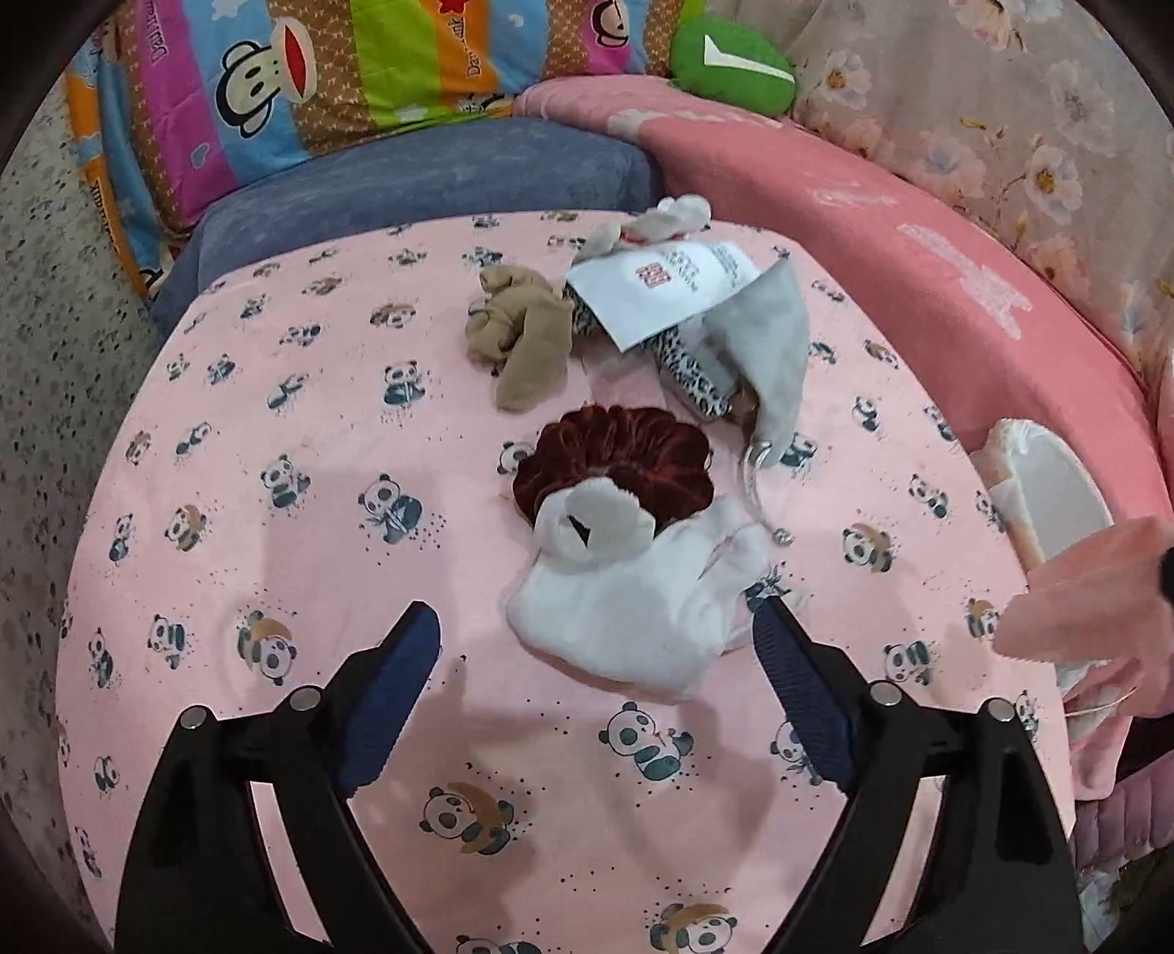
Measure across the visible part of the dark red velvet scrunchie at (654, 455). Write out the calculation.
True size ≈ 8.3 cm
Edges: (520, 462), (707, 473)
Size in the image = √((707 − 520)² + (473 − 462)²) = 187 px
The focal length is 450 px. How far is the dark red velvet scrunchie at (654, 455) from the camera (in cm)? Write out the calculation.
Distance = focal length × true size / size in the image = 450 × 8.3 / 187 = 20.0 cm
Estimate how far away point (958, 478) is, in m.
0.244
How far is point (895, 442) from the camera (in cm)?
25.3
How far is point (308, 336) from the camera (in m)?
0.261
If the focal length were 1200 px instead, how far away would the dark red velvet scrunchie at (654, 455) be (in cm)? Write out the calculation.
Distance = focal length × true size / size in the image = 1200 × 8.3 / 187 = 53.3 cm
